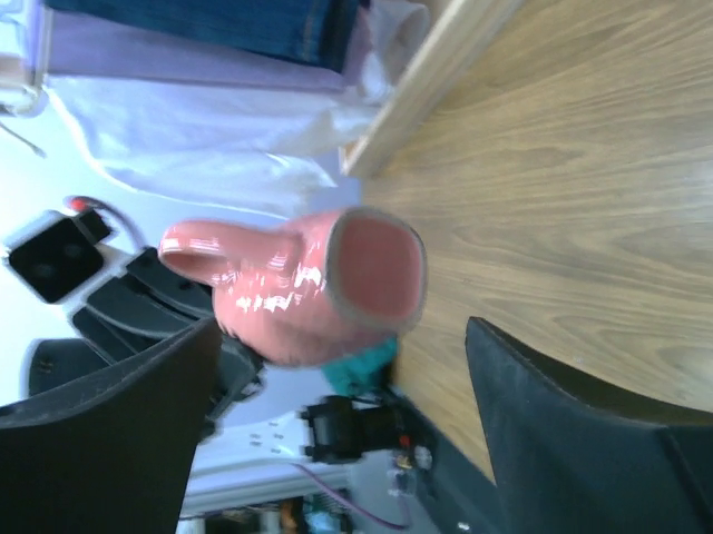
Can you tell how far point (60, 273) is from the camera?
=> 10.1 inches
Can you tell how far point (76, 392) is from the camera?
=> 3.4 inches
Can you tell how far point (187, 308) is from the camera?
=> 9.0 inches
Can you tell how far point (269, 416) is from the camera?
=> 34.2 inches
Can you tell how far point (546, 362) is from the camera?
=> 3.9 inches
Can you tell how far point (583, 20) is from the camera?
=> 12.5 inches
